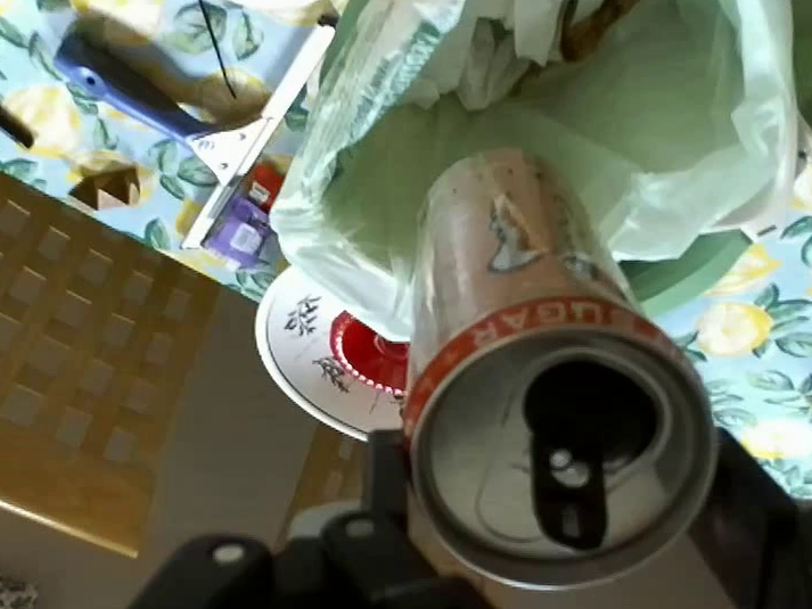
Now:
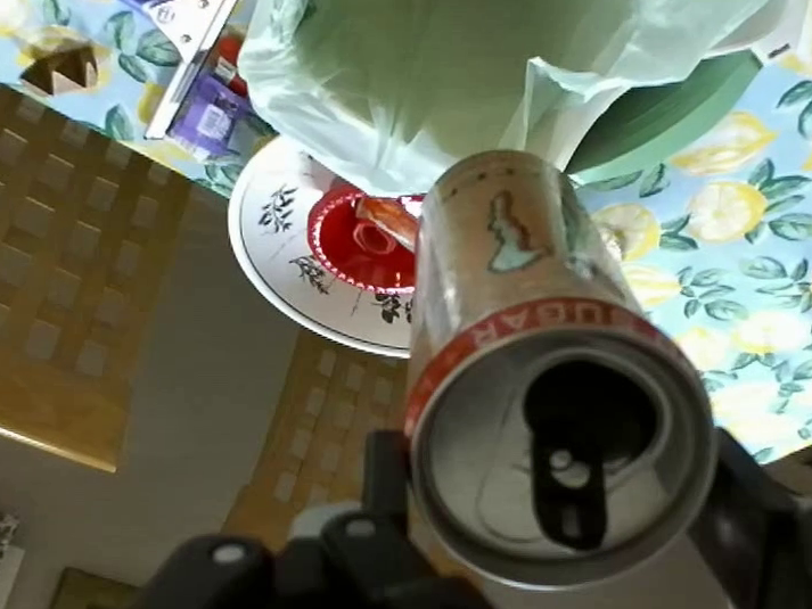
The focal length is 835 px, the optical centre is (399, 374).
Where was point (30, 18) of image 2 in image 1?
[80, 143]
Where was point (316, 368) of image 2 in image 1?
[334, 454]
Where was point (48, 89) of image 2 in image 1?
[94, 205]
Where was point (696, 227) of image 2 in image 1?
[705, 341]
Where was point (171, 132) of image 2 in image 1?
[205, 244]
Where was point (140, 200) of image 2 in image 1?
[173, 294]
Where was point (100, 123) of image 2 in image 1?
[140, 233]
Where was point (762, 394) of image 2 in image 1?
hidden
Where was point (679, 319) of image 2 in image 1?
hidden
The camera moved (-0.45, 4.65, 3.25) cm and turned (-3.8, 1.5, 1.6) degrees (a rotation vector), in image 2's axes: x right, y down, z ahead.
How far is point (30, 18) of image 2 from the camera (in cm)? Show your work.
Same point in image 1: (80, 143)
Lens distortion: small
Corrected for the turn = (80, 143) rotated by (3.8, -1.5, -1.6) degrees = (40, 89)
Parallax in y = 89 − 18 = 71 px
Pixels from centre = 89 − 374 = -285 px
Depth = (focal length × move down − pixels from centre × move ahead) ÷ parallax = (835 × 4.65 − (-285) × 3.25) ÷ 71 = (3882.75 − (-926.25)) ÷ 71 = 4809 ÷ 71 = 67.7 cm
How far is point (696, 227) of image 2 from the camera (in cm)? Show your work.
Same point in image 1: (705, 341)
Lens distortion: small
Corrected for the turn = (705, 341) rotated by (3.8, -1.5, -1.6) degrees = (680, 278)
Parallax in y = 278 − 227 = 51 px
Pixels from centre = 278 − 374 = -96 px
Depth = (focal length × move down − pixels from centre × move ahead) ÷ parallax = (835 × 4.65 − (-96) × 3.25) ÷ 51 = (3882.75 − (-312)) ÷ 51 = 4194.75 ÷ 51 = 82.2 cm
